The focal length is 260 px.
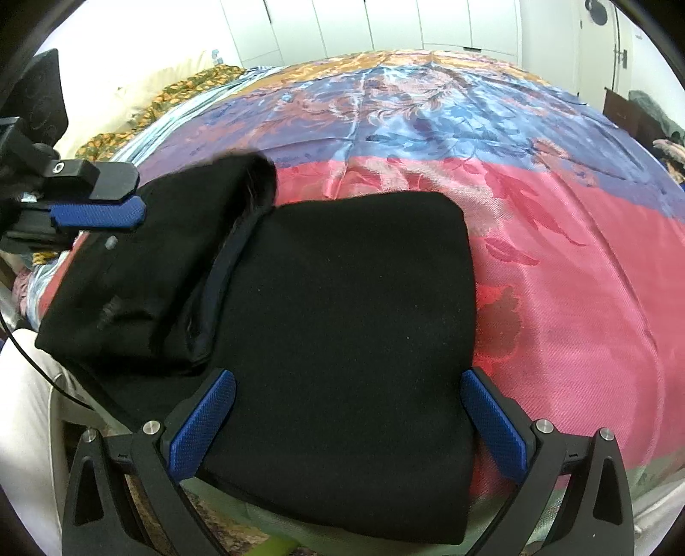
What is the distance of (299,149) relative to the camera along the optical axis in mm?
275

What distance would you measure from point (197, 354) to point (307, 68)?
1.195 metres

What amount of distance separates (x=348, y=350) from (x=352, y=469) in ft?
0.163

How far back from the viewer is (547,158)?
188mm

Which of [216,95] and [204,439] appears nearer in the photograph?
[204,439]

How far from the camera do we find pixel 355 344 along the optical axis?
0.110m

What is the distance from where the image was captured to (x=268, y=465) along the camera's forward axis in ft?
0.269

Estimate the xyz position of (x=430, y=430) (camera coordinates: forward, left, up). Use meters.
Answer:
(0.088, -0.033, -0.053)

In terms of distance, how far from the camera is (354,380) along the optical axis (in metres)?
0.102

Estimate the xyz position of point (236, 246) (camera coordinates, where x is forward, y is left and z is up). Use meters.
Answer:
(0.148, 0.066, 0.028)

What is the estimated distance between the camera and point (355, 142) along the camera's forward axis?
0.257 metres

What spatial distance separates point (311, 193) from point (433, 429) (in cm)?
19.6

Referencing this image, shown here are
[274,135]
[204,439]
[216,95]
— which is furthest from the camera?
[216,95]

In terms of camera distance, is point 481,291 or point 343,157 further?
point 343,157

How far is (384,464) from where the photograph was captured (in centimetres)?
8.1

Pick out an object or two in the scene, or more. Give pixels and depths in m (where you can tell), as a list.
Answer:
- black pants (342,324): 0.115 m
- bed (577,265)

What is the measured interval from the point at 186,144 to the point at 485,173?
60.4 centimetres

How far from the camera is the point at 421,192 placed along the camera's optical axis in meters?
0.145
